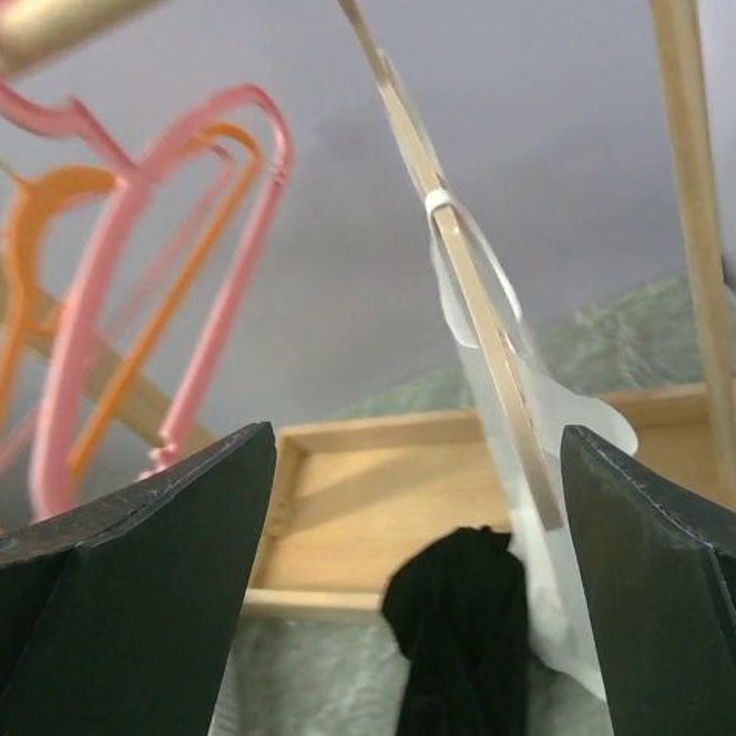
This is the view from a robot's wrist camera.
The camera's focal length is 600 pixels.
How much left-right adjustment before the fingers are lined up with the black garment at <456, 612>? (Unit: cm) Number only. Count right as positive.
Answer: 2.4
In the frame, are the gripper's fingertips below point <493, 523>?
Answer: no
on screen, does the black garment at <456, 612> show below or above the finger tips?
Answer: below
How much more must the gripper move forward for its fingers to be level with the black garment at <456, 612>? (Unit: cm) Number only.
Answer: 9.1
